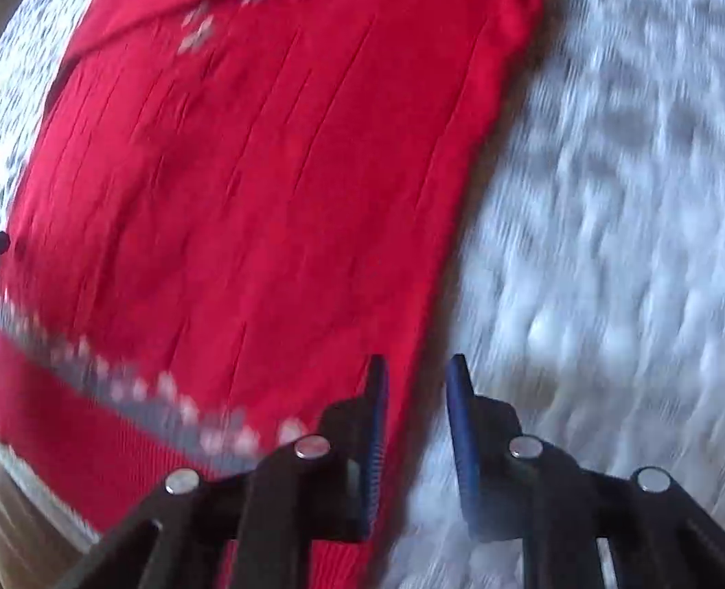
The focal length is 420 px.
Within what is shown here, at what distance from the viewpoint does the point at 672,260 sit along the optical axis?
12.3 centimetres

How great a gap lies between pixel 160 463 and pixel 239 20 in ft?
0.91

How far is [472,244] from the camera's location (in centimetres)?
15.6

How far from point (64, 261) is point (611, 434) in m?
0.34

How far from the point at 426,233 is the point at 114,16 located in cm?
39.9

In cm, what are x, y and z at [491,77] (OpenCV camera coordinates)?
(5.5, -9.6, 16.2)

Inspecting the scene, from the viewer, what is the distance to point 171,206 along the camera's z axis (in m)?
0.22

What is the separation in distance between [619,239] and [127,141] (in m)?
0.29

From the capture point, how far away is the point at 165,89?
0.24m

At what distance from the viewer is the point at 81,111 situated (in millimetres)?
283

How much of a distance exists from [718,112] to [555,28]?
0.09 meters

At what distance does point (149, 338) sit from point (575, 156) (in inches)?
8.88

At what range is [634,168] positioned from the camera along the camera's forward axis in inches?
5.24

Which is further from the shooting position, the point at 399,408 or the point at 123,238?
the point at 123,238

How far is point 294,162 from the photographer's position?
0.19m

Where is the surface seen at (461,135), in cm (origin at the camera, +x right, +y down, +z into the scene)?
(4.0, -6.6, 16.3)

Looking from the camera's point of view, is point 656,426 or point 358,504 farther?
point 656,426

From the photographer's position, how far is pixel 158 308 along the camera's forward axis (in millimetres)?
210

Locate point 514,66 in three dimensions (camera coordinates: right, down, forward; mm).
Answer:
(67, -103, 162)

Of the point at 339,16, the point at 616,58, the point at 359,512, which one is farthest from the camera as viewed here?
the point at 339,16

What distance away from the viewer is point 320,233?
0.18 meters

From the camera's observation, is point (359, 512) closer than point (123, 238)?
Yes

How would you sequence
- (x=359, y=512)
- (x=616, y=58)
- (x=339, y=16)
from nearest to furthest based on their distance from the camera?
(x=359, y=512) → (x=616, y=58) → (x=339, y=16)
